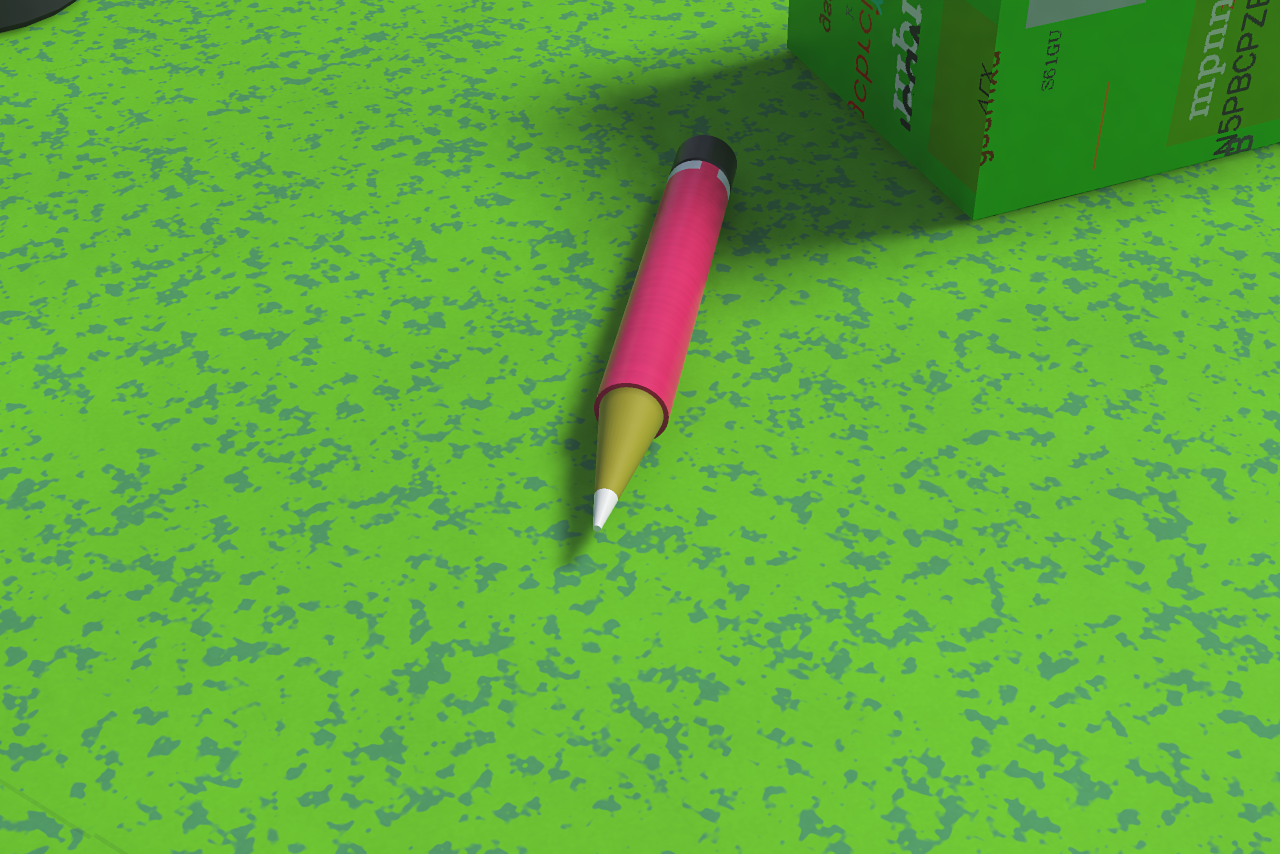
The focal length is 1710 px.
How far back from the lens is the marker seen at (660, 316)? Use cm. No need to be exact. Format: JSON
Answer:
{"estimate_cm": 26}
The surface at (149, 390) closer than the surface at (692, 723)? Format: JSON
Answer:
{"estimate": false}
Let me know the depth of the surface at (621, 450). Use cm. No need to be exact. Format: JSON
Answer:
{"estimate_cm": 24}
I'd like the distance from the camera to the surface at (339, 788). Use cm. No need to be exact. Format: JSON
Answer:
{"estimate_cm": 21}
What's the camera's distance to the surface at (640, 475)? Use cm. No need to be exact. Format: JSON
Answer:
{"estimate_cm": 25}
I want to know how far the surface at (590, 292) is from the camera. Use cm. No need to be exact. Format: JSON
Answer:
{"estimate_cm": 29}
distance from the marker seen at (660, 316) to the surface at (339, 788)? Use cm. No need to be exact. Format: JSON
Answer:
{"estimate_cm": 9}
Find the depth of the surface at (1032, 57). Use cm. No need to be exact. Format: JSON
Answer:
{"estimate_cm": 29}
